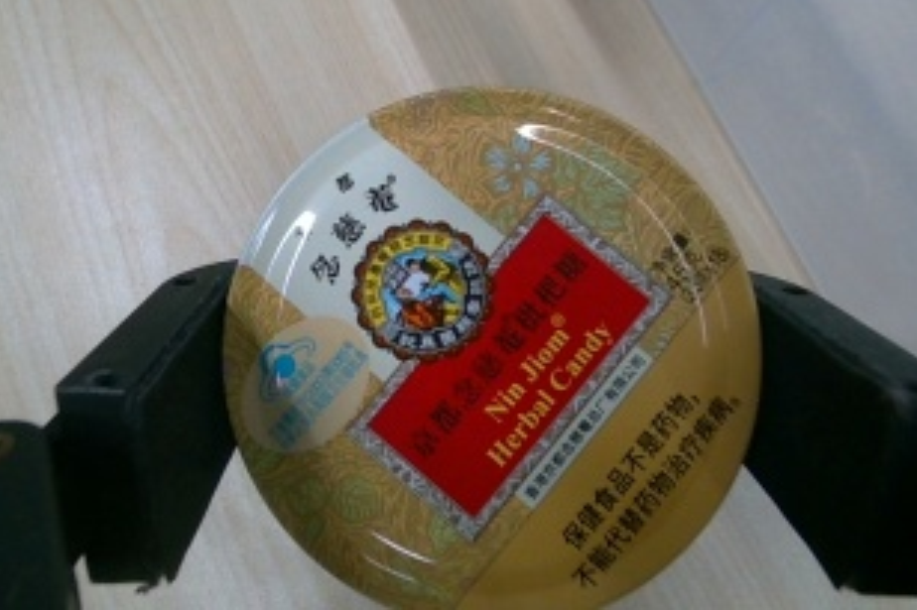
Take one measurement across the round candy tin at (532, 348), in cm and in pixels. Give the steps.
Physical span: about 6.0 cm
Edges: (227, 348), (757, 348)
Apparent span = 757 - 227 = 530 px
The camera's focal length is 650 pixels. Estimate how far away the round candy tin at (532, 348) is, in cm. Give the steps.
Distance = focal length * physical span / apparent span = 650 * 6.0 / 530 = 7.4 cm
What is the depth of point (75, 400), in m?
0.06
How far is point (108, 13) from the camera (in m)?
0.18
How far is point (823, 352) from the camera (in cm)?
7.0
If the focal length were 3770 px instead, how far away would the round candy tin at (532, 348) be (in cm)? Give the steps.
Distance = focal length * physical span / apparent span = 3770 * 6.0 / 530 = 42.7 cm
